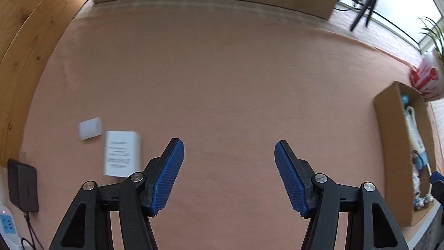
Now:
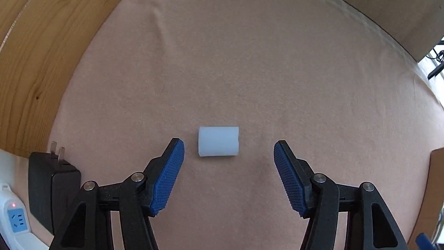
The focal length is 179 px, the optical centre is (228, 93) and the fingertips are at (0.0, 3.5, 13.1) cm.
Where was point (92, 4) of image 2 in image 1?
[32, 66]
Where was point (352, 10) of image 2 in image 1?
[220, 2]
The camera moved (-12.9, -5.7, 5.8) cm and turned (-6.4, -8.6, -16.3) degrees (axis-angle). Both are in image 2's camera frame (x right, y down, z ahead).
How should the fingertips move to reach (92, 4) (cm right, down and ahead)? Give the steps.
In image 1: (32, 66)
Lens distortion: too large to triangulate
Estimated depth: about 14.1 cm
Right of the camera: about -15.6 cm
Down from the camera: about -10.2 cm
Offset = (right, down, depth) - fingertips = (-15.6, -10.2, 14.1) - (0.0, 3.5, 13.1) = (-15.6, -13.7, 1.0) cm
Between the fingers? no
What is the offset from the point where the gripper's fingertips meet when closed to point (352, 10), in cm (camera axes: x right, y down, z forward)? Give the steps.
In image 1: (220, 2)
Lens distortion: too large to triangulate
Estimated depth: about 20.5 cm
Right of the camera: about 19.1 cm
Down from the camera: about -12.8 cm
Offset = (right, down, depth) - fingertips = (19.1, -12.8, 20.5) - (0.0, 3.5, 13.1) = (19.1, -16.3, 7.4) cm
Between the fingers? no
